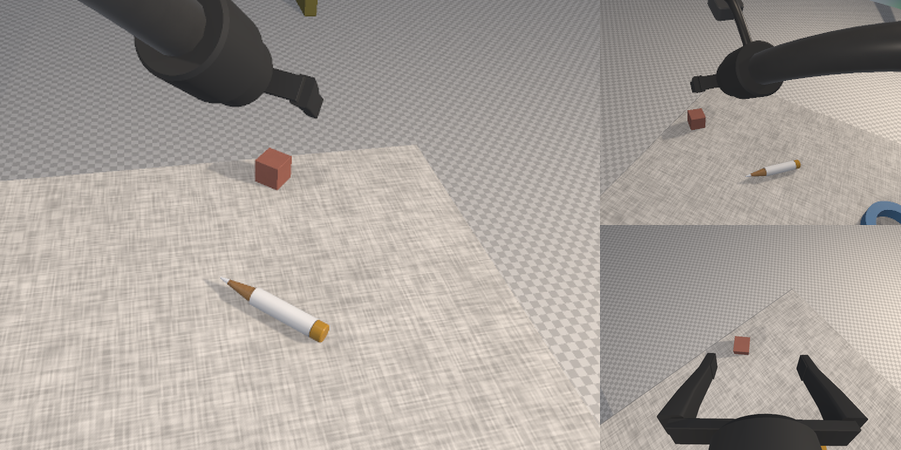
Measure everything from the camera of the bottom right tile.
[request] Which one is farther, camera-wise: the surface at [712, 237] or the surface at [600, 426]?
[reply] The surface at [712, 237].
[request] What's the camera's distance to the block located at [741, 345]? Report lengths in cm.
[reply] It's about 25.9 centimetres away.
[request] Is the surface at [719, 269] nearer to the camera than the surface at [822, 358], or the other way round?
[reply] That's the surface at [822, 358].
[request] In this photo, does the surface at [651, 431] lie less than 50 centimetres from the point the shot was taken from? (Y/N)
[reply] Y.
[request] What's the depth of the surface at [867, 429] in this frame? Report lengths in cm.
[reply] It's roughly 25.2 centimetres from the lens.
